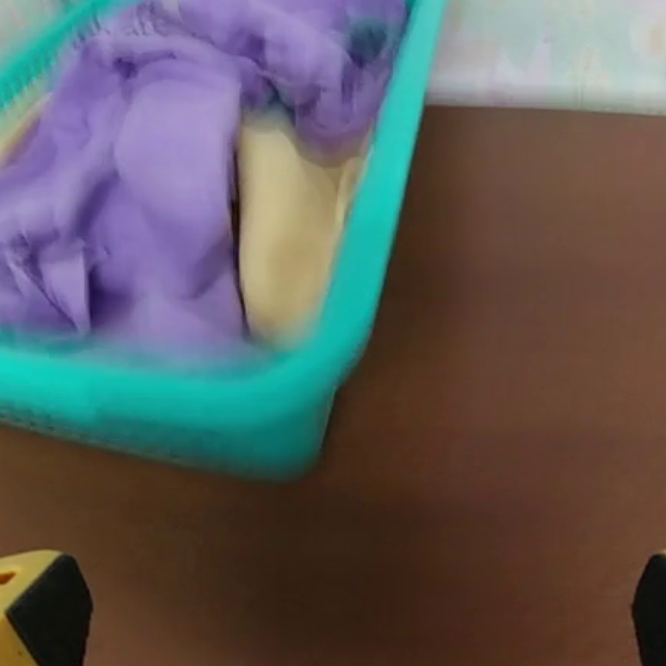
In image terms, to be aligned with the gripper, the basket at [169, 410] must travel to the right.
Moving the mustard-yellow garment at [284, 234] over to the lilac-purple shirt at [138, 174] requires a horizontal shift in the frame to the left.
Pushing the mustard-yellow garment at [284, 234] to the basket at [169, 410] moves it, in depth from the camera, closer
Vertical direction in the photo, the lilac-purple shirt at [138, 174] to the basket at [169, 410]: down.
the depth move for the lilac-purple shirt at [138, 174] to reach the basket at [169, 410], relative to the camera, is closer
